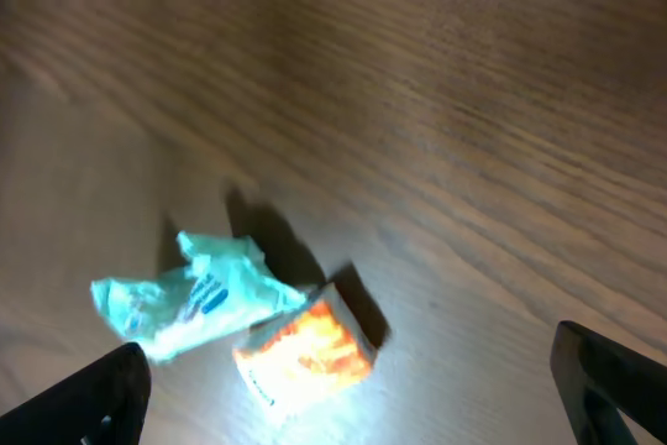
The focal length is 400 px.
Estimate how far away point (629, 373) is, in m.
0.070
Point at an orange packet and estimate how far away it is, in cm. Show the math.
Pixel: (306, 354)
Endpoints: (249, 389), (358, 325)
Apparent size = √((358 − 249)² + (389 − 325)²) = 126 px
True size ≈ 7.5 cm
Distance from the camera = focal length × true size / apparent size = 400 × 7.5 / 126 = 23.8 cm
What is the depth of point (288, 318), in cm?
23.4
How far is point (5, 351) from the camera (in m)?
0.328
